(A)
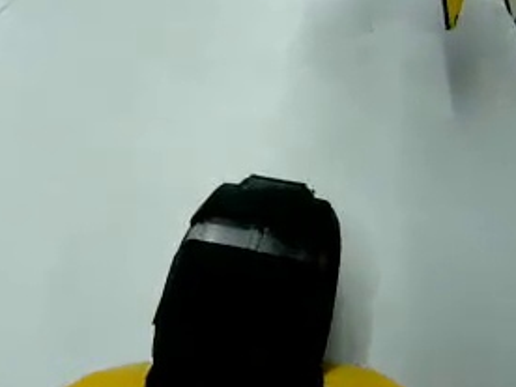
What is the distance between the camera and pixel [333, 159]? 22.1 centimeters
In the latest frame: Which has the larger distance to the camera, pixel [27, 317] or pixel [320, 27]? pixel [320, 27]
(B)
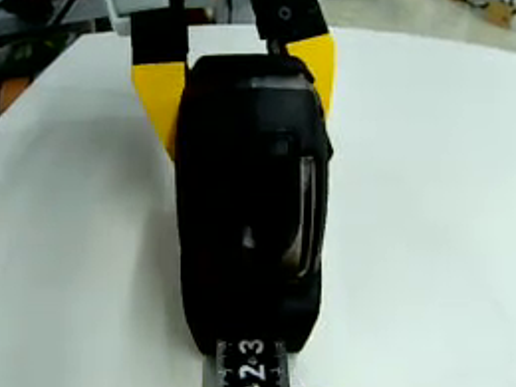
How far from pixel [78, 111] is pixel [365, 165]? 20.6 centimeters
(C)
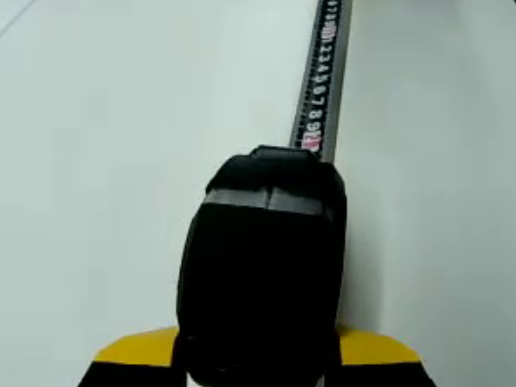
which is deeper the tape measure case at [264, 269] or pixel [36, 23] pixel [36, 23]
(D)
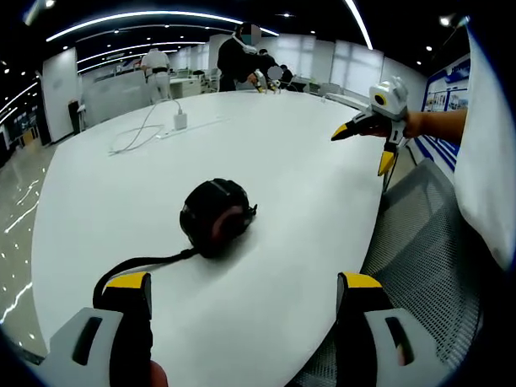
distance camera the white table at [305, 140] 55.7 centimeters
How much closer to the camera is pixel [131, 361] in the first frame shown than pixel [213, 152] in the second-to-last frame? 5.4 centimeters
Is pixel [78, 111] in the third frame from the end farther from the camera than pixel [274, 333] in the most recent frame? yes
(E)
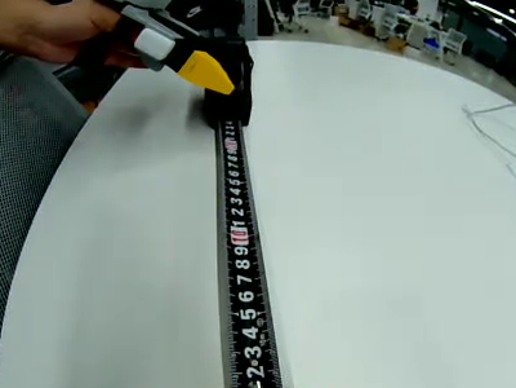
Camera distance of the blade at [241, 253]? 15.2 centimeters
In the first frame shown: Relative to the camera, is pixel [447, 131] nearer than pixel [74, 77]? yes
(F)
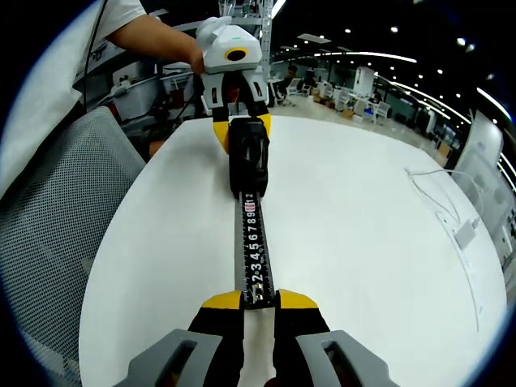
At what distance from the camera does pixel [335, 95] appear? 320.0 centimeters
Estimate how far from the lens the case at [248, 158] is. 18.1 centimeters
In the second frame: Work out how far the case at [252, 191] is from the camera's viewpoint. 11.3 centimeters
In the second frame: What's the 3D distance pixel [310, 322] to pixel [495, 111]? 27.6 centimeters
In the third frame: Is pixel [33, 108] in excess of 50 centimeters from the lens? no
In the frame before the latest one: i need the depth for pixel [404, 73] 45.3 centimeters
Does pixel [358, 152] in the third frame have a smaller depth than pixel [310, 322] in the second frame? no
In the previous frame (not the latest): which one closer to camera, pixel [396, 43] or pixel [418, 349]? pixel [418, 349]
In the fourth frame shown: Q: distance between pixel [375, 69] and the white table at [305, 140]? 533.7 centimeters
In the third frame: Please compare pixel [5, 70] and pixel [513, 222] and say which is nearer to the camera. pixel [513, 222]
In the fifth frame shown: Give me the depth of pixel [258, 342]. 11.2 centimeters
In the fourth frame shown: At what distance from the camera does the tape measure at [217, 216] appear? 17.7 centimeters
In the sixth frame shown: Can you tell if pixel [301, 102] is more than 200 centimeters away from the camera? yes
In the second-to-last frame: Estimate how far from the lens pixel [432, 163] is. 24.2 centimeters
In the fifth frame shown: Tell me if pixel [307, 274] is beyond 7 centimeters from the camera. yes
